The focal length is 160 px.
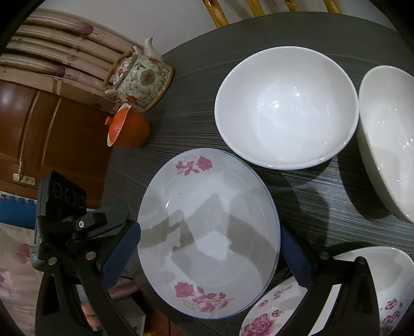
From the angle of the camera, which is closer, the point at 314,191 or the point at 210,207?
the point at 314,191

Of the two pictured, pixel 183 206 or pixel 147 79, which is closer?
pixel 183 206

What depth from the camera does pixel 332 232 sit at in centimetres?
10.2

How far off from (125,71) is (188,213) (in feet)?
1.012

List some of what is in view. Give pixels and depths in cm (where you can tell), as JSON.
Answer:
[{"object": "purple-flowered plate", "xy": [271, 313]}, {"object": "rose plate", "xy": [209, 232], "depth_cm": 15.3}]

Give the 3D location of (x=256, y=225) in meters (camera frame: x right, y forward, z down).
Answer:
(0.041, 0.119, 0.040)

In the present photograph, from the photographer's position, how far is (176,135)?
0.251 meters

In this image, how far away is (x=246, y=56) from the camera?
0.632 ft

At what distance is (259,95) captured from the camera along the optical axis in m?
0.145

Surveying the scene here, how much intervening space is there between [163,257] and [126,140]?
216 millimetres

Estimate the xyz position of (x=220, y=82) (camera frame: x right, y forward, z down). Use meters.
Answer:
(0.022, 0.214, -0.142)

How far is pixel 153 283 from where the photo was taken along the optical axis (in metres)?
0.140

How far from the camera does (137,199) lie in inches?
11.50

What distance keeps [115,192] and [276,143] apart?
1.279 ft

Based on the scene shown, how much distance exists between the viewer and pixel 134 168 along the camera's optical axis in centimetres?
32.0

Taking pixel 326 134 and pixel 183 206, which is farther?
pixel 183 206

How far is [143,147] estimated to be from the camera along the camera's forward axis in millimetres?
312

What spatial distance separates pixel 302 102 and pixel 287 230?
12.5 centimetres
